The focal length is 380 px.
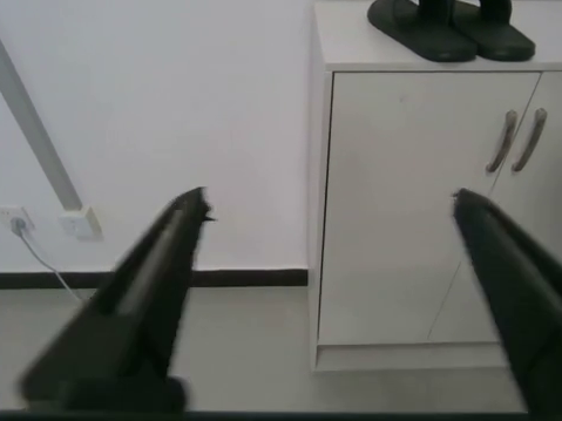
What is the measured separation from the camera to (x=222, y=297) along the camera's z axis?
1.06 meters

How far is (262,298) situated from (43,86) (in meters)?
0.68

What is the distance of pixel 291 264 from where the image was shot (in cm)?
103.4

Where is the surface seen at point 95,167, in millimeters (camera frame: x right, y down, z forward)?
(-389, -91, 834)

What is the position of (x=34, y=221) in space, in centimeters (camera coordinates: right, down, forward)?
(-57.8, 2.5, 93.7)

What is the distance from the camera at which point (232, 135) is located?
78.2 centimetres

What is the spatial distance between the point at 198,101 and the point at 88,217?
39.8cm

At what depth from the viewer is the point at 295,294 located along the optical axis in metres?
1.06

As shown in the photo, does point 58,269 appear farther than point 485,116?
Yes

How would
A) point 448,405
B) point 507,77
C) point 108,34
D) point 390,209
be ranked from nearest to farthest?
point 507,77 < point 390,209 < point 108,34 < point 448,405

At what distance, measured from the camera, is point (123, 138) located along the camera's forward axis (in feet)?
2.60

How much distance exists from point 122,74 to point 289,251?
54.9 centimetres

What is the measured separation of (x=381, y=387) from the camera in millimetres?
882

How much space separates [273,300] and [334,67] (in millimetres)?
749

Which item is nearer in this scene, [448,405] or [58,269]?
[448,405]

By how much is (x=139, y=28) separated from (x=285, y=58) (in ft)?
0.81

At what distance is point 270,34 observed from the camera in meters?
0.66

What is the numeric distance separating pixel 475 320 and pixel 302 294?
0.45 metres

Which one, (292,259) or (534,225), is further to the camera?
(292,259)

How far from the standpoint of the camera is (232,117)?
757mm

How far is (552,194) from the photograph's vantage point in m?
0.54

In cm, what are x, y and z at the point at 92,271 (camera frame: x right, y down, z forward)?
(-50.0, 16.2, 105.0)

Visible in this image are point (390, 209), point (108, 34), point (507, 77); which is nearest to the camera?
point (507, 77)
